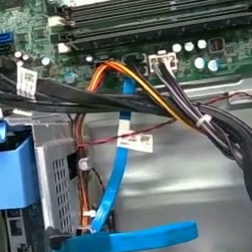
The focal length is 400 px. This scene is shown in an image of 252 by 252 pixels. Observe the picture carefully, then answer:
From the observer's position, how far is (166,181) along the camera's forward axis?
326 millimetres

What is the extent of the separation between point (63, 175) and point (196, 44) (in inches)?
5.70

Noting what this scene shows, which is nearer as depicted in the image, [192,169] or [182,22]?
[182,22]

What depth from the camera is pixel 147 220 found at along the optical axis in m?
0.328

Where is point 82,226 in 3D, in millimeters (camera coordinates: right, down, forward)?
(-28, 63, 247)

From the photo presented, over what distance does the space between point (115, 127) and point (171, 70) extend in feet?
0.195

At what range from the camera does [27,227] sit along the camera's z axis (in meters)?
0.180

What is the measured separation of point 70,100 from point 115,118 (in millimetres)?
57

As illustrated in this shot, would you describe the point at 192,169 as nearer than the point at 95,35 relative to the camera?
No

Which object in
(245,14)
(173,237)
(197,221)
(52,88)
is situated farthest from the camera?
(197,221)

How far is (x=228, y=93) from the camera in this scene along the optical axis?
30.8 centimetres

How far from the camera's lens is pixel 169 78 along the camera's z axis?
0.262 m

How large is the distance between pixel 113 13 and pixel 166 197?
0.149 metres

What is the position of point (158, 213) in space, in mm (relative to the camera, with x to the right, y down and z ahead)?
(26, 72, 327)

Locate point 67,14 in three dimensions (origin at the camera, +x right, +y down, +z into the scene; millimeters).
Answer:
(-44, -84, 302)

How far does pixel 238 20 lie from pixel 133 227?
0.578 feet

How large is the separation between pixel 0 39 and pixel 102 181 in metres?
0.139

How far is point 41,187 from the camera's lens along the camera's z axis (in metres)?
0.183

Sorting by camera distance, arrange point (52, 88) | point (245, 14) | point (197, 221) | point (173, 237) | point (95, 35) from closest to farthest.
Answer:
point (173, 237) → point (52, 88) → point (245, 14) → point (95, 35) → point (197, 221)

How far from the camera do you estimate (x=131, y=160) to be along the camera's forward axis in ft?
1.077

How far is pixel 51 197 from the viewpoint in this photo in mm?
189

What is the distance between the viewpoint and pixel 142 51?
30.1 centimetres

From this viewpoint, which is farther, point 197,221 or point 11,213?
point 197,221
